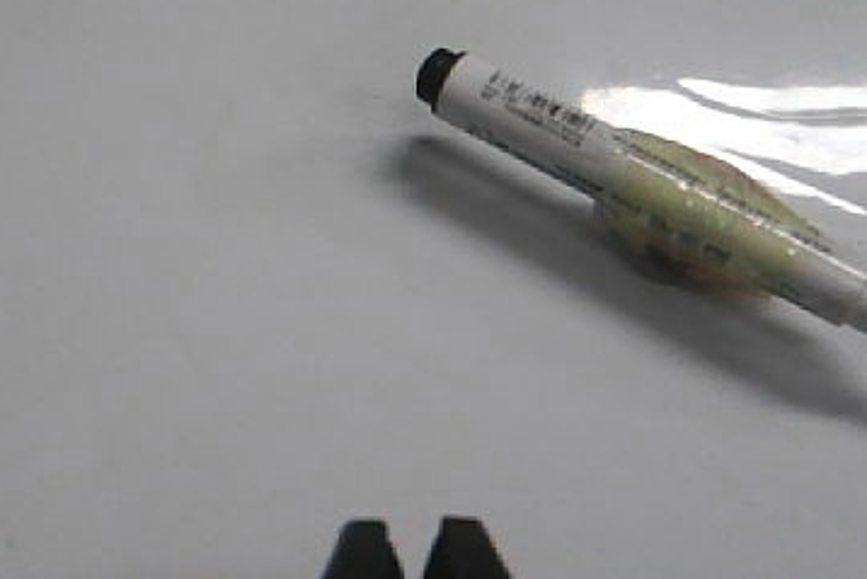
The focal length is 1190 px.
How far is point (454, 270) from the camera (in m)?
0.275
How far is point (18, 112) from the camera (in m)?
0.290
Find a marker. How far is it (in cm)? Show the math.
Pixel: (679, 204)
Edges: (677, 265), (721, 160)
Size in pixels = √((721 − 677)² + (265 − 160)²) = 114 px
Real size ≈ 2.5 cm
Depth = focal length × real size / size in pixels = 1190 × 2.5 / 114 = 26.1 cm
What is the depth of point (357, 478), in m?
0.256
